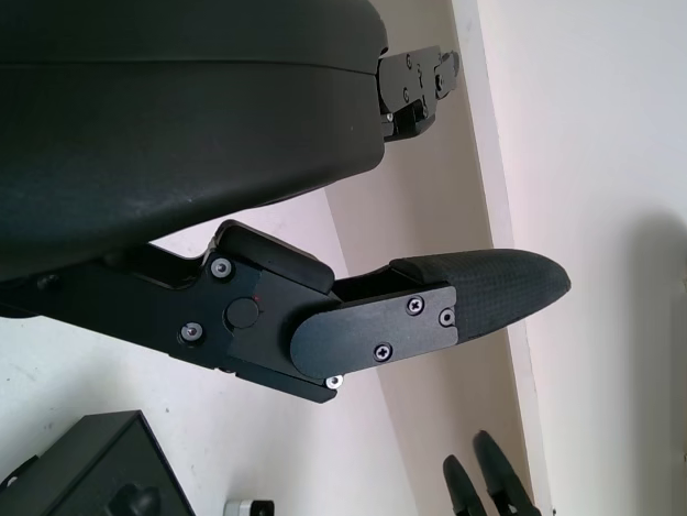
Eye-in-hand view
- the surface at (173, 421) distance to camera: 25.9 cm
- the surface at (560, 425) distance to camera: 54.5 cm
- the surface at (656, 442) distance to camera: 51.9 cm
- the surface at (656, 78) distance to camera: 36.6 cm
